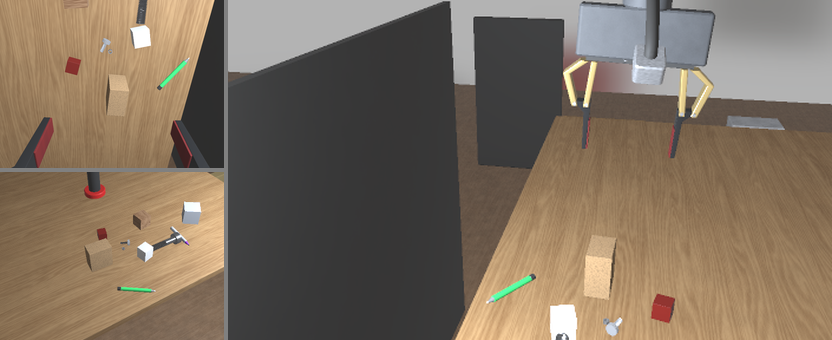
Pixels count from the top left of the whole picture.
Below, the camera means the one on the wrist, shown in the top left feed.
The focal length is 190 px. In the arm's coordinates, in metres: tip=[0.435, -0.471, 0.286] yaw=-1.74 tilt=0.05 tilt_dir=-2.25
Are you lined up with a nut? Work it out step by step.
Nut: pixel (110, 50)
Spot straight below the gripper: (106, 41)
Gap right in the image ≈ 0.011 m
Gap up in the image ≈ -0.025 m
Image right, in the arm's axes = (cos(yaw), sin(yaw)) = (cos(-1.74), sin(-1.74)) = (-0.168, -0.986)
Image up, in the arm's axes = (-sin(yaw), cos(yaw)) = (0.986, -0.168)
Move = gap right × image right + gap up × image up = 0.011 × (-0.168, -0.986) + (-0.025) × (0.986, -0.168) = (-0.026, -0.007) m
Target = tip + move = (0.435, -0.471) + (-0.026, -0.007) = (0.409, -0.478) m
Distance to move = √((-0.026)² + (-0.007)²) = 0.027 m
Lined up (within 0.02 m)? 0.027 ≥ 0.02, so no
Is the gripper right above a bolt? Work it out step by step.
Bolt: pixel (104, 45)
Spot straight below the gripper: (106, 41)
Gap right in the image ≈ -0.002 m
Gap up in the image ≈ -0.011 m
Image right, in the arm's axes = (cos(yaw), sin(yaw)) = (cos(-1.74), sin(-1.74)) = (-0.168, -0.986)
Image up, in the arm's axes = (-sin(yaw), cos(yaw)) = (0.986, -0.168)
Move = gap right × image right + gap up × image up = -0.002 × (-0.168, -0.986) + (-0.011) × (0.986, -0.168) = (-0.011, 0.004) m
Target = tip + move = (0.435, -0.471) + (-0.011, 0.004) = (0.424, -0.467) m
Distance to move = √((-0.011)² + 0.004²) = 0.012 m
Lined up (within 0.02 m)? 0.012 < 0.02, so yes
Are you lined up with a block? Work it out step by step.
Block: pixel (140, 37)
Spot straight below the gripper: (106, 41)
Gap right in the image ≈ 0.073 m
Gap up in the image ≈ 0.017 m
Image right, in the arm's axes = (cos(yaw), sin(yaw)) = (cos(-1.74), sin(-1.74)) = (-0.168, -0.986)
Image up, in the arm's axes = (-sin(yaw), cos(yaw)) = (0.986, -0.168)
Move = gap right × image right + gap up × image up = 0.073 × (-0.168, -0.986) + 0.017 × (0.986, -0.168) = (0.004, -0.075) m
Target = tip + move = (0.435, -0.471) + (0.004, -0.075) = (0.439, -0.546) m
Distance to move = √(0.004² + (-0.075)²) = 0.075 m
Lined up (within 0.02 m)? 0.075 ≥ 0.02, so no
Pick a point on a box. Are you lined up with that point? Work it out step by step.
Box: pixel (116, 95)
Spot straight below the gripper: (106, 41)
Gap right in the image ≈ 0.025 m
Gap up in the image ≈ -0.105 m
Image right, in the arm's axes = (cos(yaw), sin(yaw)) = (cos(-1.74), sin(-1.74)) = (-0.168, -0.986)
Image up, in the arm's axes = (-sin(yaw), cos(yaw)) = (0.986, -0.168)
Move = gap right × image right + gap up × image up = 0.025 × (-0.168, -0.986) + (-0.105) × (0.986, -0.168) = (-0.108, -0.007) m
Target = tip + move = (0.435, -0.471) + (-0.108, -0.007) = (0.327, -0.478) m
Distance to move = √((-0.108)² + (-0.007)²) = 0.108 m
Lined up (within 0.02 m)? 0.108 ≥ 0.02, so no
